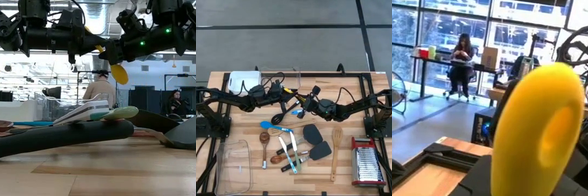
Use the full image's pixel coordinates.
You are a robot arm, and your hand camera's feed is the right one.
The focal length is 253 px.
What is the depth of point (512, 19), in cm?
425.3
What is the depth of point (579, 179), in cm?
15.5
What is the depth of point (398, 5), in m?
4.627
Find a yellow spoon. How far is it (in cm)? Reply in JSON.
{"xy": [535, 140], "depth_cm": 5.9}
